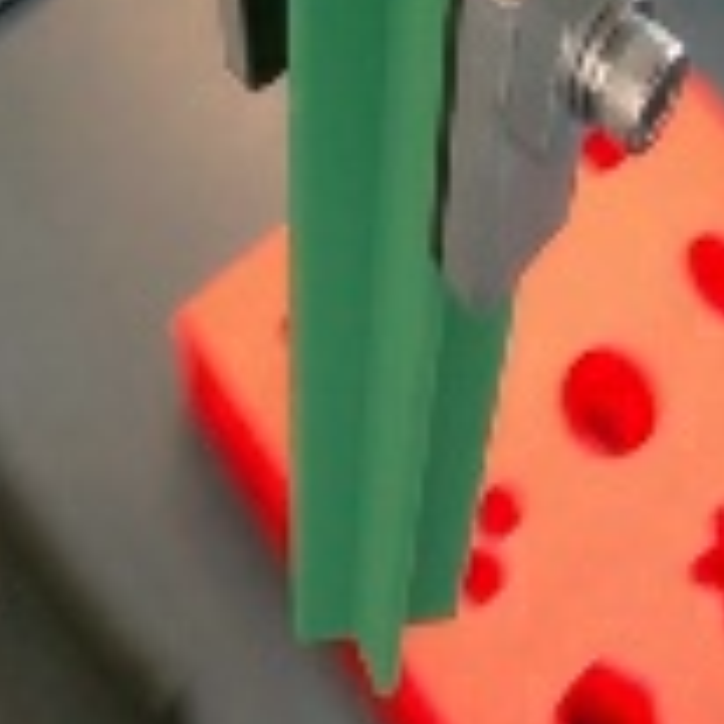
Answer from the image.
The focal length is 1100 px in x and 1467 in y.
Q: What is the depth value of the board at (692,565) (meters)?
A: 0.390 m.
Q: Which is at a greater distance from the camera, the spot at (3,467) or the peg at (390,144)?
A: The spot at (3,467).
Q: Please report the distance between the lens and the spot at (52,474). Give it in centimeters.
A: 44.2 cm.
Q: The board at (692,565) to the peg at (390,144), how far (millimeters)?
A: 273 mm.
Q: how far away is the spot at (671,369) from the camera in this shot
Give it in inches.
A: 16.5 in.
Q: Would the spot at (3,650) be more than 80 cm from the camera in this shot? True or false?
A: False.
